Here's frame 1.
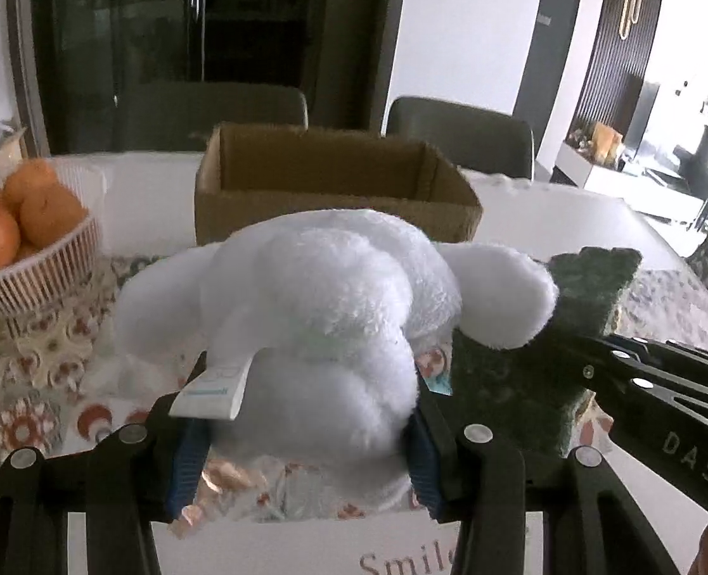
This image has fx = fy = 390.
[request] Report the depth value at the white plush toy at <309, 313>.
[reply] 90 mm
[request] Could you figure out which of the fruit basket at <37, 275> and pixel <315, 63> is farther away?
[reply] pixel <315, 63>
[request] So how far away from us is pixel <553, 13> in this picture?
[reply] 2335 mm
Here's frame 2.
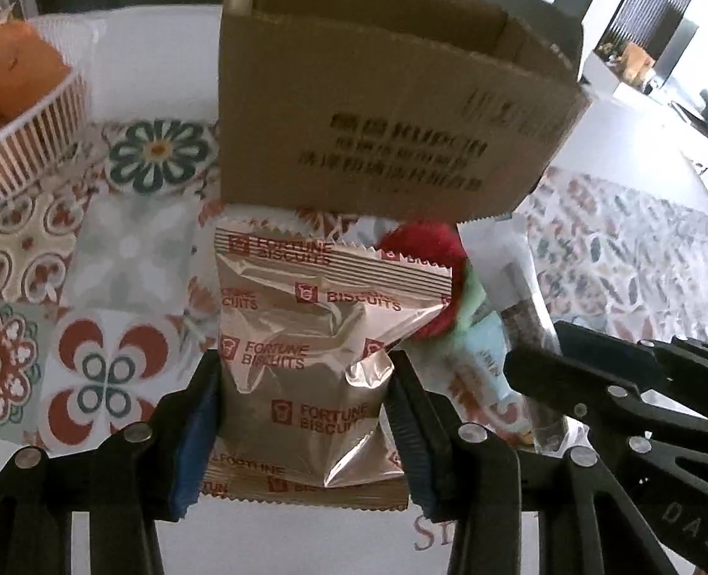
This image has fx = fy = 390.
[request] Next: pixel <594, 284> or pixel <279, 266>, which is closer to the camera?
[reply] pixel <279, 266>
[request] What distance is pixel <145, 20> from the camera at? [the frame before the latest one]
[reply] 1074 mm
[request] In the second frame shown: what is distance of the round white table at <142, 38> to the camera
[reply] 366 mm
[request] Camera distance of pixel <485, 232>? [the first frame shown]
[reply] 580 mm
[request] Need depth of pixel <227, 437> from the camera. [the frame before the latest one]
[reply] 88 mm
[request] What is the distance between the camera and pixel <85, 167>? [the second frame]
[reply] 262 mm
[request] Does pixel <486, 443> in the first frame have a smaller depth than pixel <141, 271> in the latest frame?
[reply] yes
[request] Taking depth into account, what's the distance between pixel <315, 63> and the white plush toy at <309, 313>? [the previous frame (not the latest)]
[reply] 1673 mm
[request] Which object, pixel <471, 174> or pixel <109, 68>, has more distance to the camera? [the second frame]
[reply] pixel <109, 68>
